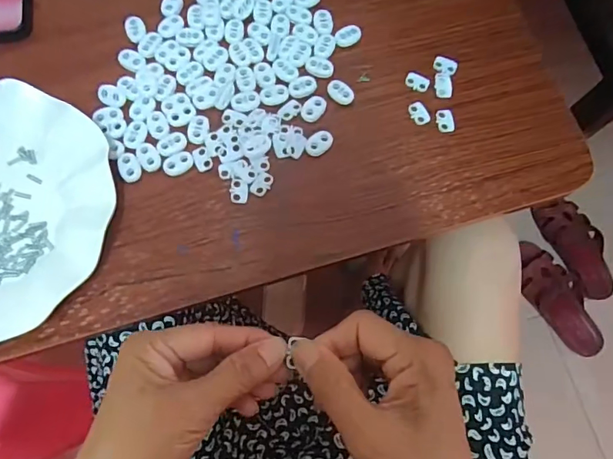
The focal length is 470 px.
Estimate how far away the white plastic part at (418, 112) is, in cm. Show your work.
Edges: (413, 102), (424, 125)
Physical size ~ 2.0 cm
Apparent size = sqrt((424 - 413)**2 + (125 - 102)**2) = 25 px
Distance = focal length * physical size / apparent size = 470 * 2.0 / 25 = 37.6 cm
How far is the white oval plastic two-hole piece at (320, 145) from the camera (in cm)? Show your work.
Edges: (305, 143), (332, 143)
Physical size ~ 2.1 cm
Apparent size = 332 - 305 = 27 px
Distance = focal length * physical size / apparent size = 470 * 2.1 / 27 = 36.6 cm
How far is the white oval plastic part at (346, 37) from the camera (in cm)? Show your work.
Edges: (334, 36), (361, 36)
Physical size ~ 2.2 cm
Apparent size = 361 - 334 = 27 px
Distance = focal length * physical size / apparent size = 470 * 2.2 / 27 = 38.3 cm
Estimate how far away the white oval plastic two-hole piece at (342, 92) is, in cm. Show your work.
Edges: (328, 83), (352, 102)
Physical size ~ 2.4 cm
Apparent size = sqrt((352 - 328)**2 + (102 - 83)**2) = 31 px
Distance = focal length * physical size / apparent size = 470 * 2.4 / 31 = 36.4 cm
